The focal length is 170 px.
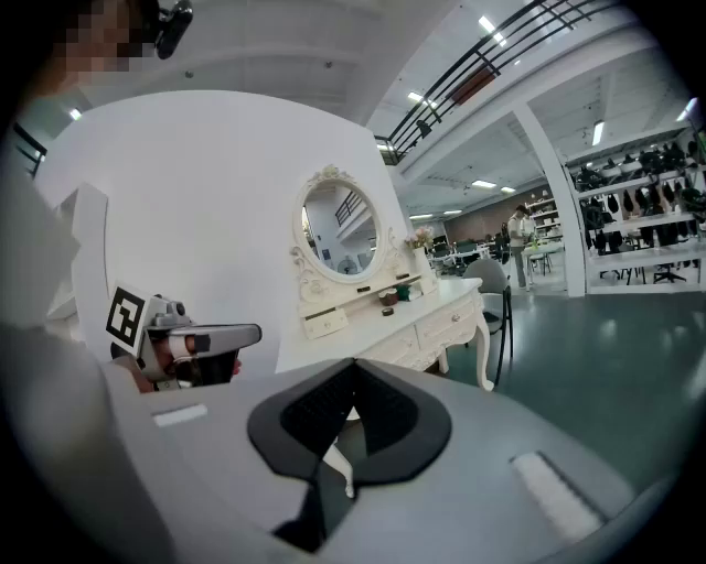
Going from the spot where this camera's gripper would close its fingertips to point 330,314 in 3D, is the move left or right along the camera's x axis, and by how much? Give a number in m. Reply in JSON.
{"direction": "left", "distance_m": 0.100}

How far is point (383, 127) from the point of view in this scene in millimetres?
2806

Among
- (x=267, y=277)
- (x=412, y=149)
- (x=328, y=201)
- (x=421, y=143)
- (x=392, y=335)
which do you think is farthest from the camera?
(x=412, y=149)

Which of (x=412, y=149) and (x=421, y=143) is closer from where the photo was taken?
(x=421, y=143)

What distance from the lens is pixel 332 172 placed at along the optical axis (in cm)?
87.2

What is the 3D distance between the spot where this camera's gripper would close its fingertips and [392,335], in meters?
0.457

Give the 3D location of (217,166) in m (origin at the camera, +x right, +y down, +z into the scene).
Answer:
(-0.766, -0.613, 0.652)

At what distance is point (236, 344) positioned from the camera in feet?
0.485

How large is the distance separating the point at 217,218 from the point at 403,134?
3.882 m

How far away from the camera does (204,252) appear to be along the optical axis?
2.086ft

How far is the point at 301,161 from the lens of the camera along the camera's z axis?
2.756ft

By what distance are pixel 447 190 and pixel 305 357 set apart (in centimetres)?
481.7

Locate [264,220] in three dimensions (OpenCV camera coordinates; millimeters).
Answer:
(-471, -290, 756)

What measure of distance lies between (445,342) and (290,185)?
1.091 m

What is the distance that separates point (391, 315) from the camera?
658 mm

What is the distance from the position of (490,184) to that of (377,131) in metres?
3.217

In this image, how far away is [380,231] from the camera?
1.007 m

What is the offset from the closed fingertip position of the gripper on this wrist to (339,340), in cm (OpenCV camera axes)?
(-5.5, 16.4, 44.4)

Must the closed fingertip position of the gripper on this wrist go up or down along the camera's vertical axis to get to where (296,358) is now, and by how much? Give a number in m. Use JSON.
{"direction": "down", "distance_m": 0.204}

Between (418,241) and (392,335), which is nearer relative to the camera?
(392,335)

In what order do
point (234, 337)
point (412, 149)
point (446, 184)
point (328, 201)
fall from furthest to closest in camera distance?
point (446, 184), point (412, 149), point (328, 201), point (234, 337)

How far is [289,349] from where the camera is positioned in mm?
565

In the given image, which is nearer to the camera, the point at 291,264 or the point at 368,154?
the point at 291,264

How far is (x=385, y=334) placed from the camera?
0.512 m

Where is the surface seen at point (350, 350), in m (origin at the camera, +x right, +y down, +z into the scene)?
(-0.020, 0.212, 0.460)

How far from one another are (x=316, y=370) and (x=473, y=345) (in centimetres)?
177.3

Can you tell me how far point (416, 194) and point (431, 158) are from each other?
1487 mm
